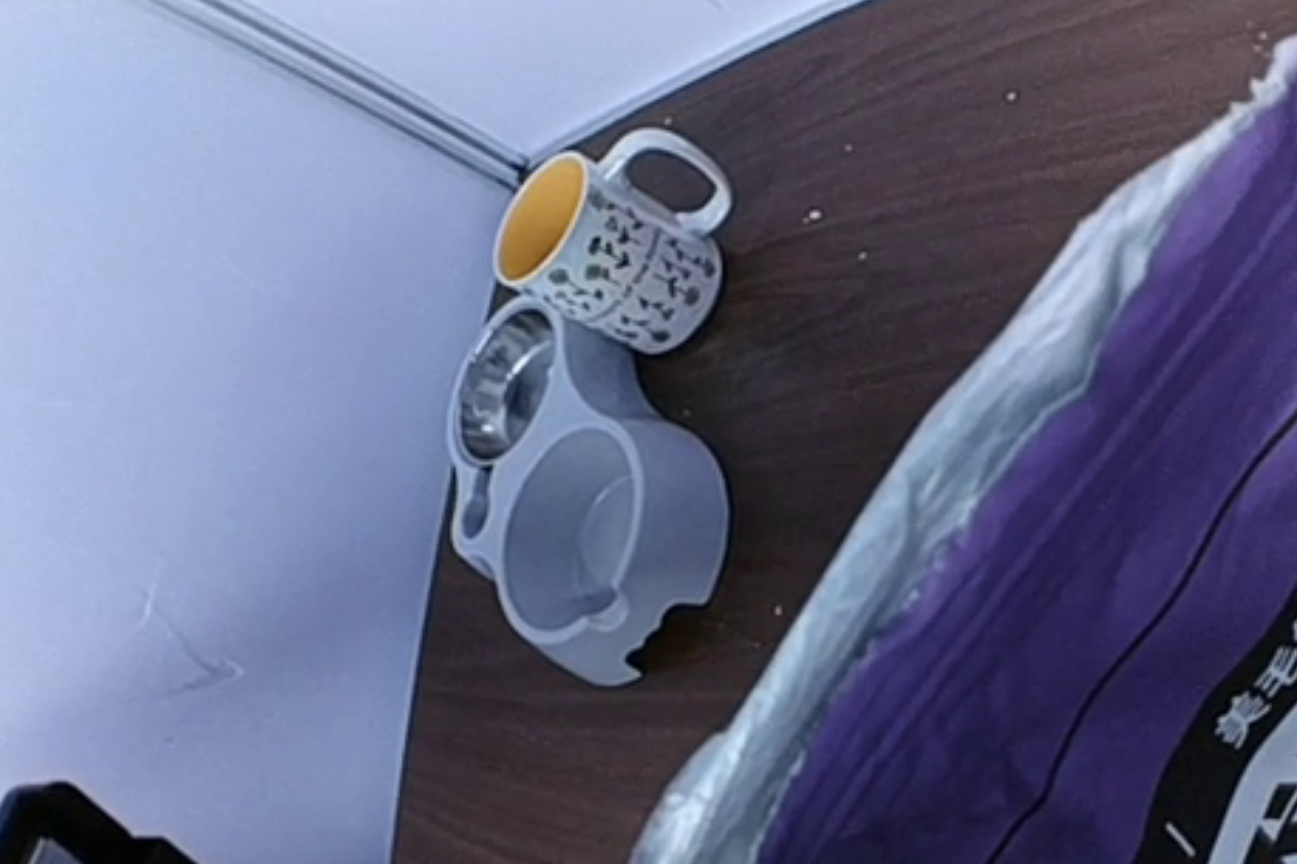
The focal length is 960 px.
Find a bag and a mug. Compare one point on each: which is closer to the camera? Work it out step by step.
Bag: pixel (1173, 743), depth ≈ 12.0 cm
Mug: pixel (632, 270), depth ≈ 54.2 cm
Compare the depths: 12.0 < 54.2
Answer: bag
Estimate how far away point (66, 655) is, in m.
0.552
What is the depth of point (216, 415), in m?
0.657
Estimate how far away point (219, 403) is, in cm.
66.0
